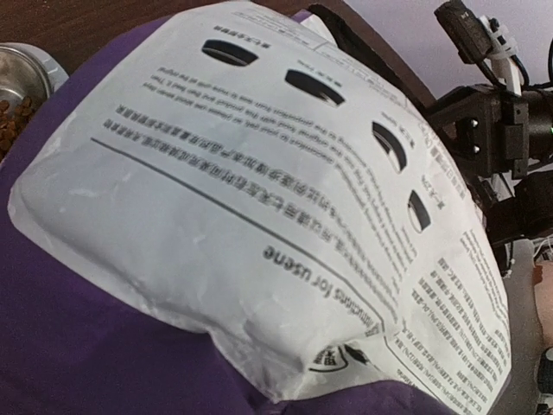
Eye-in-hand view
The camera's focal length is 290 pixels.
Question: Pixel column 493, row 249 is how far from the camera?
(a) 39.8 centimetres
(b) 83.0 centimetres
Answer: a

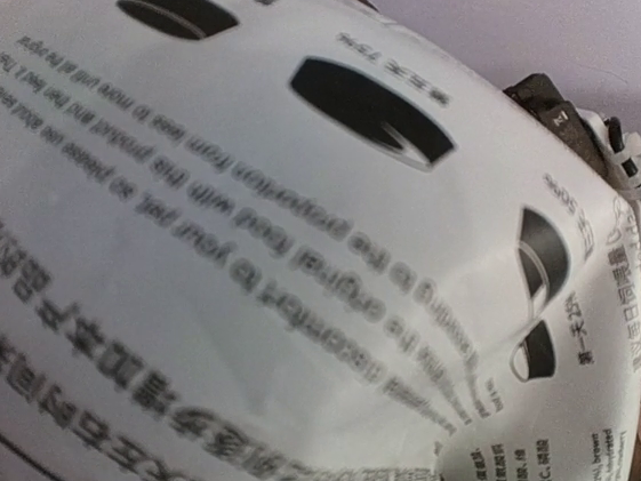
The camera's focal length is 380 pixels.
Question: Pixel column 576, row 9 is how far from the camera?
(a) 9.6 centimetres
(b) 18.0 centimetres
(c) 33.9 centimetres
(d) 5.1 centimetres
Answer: c

